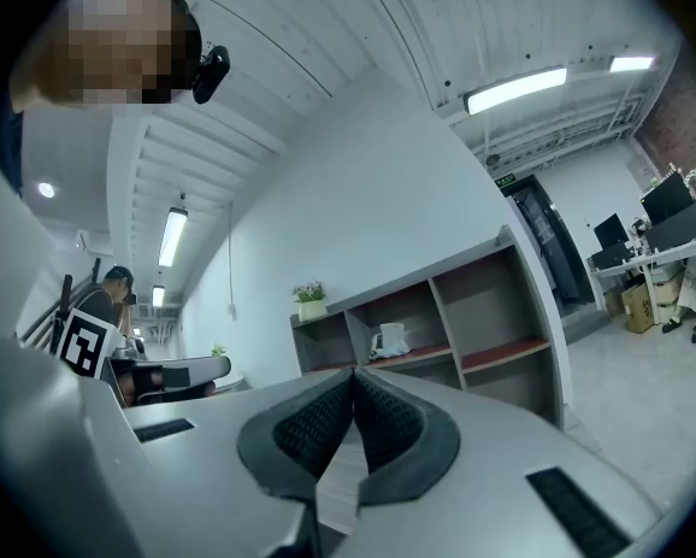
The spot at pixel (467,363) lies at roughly 16.9 in from the camera.
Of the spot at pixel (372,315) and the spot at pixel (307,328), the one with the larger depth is the spot at pixel (307,328).
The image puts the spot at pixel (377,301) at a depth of 25.9 in.
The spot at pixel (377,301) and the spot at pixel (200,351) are 113.0 in apart.
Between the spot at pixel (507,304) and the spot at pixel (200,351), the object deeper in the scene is the spot at pixel (200,351).
